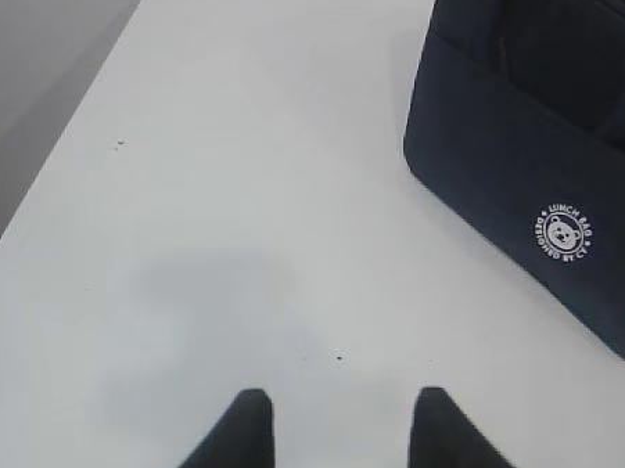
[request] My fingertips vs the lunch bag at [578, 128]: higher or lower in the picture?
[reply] Lower.
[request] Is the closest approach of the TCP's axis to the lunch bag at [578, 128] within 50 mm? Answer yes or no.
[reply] No.
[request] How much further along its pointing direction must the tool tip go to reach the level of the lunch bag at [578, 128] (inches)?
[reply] 9.2 in.
